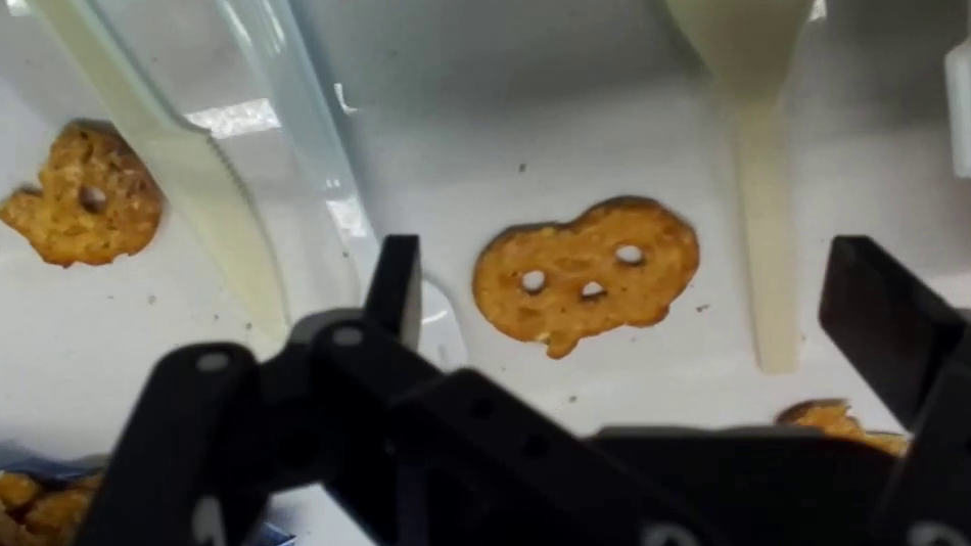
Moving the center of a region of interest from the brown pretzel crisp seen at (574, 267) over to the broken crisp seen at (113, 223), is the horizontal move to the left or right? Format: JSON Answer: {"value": "left"}
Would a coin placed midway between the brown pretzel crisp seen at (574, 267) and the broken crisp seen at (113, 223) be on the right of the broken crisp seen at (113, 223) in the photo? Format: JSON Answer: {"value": "yes"}
